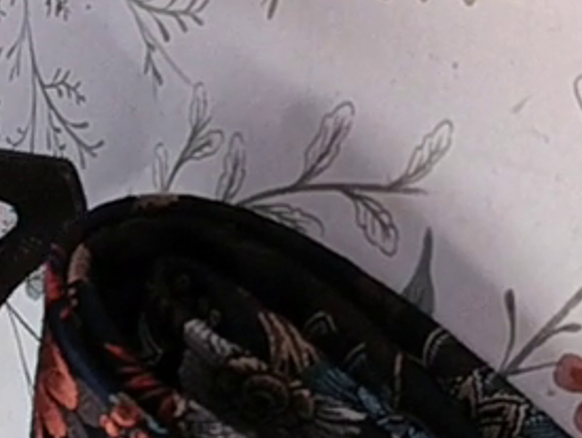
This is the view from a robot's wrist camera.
1. Which is closer: the point at (519, 172), the point at (81, 30)?
[A] the point at (81, 30)
[B] the point at (519, 172)
B
2. Is the point at (142, 367) more than 20 centimeters from where the picture was taken?
[A] No
[B] Yes
A
3. Identify the one closer to the camera: the point at (9, 305) or the point at (580, 180).
[A] the point at (580, 180)
[B] the point at (9, 305)
A
4. Report the point-to-point distance between the point at (555, 216) and the point at (519, 172). In cm, please.
0.8 centimeters
5. If you stretched a string from the point at (401, 329) straight to the point at (81, 30), how long would it be?
[A] 6.1 centimeters
[B] 12.6 centimeters
[C] 8.8 centimeters
[D] 18.2 centimeters
B
6. Guess how far the point at (401, 329) is from the lens.
[A] 15.9 centimeters
[B] 25.4 centimeters
[C] 10.0 centimeters
[D] 40.3 centimeters
C
7. Where along the depth axis is the point at (555, 216), counting from the camera?
[A] 4.8 centimeters
[B] 9.0 centimeters
B
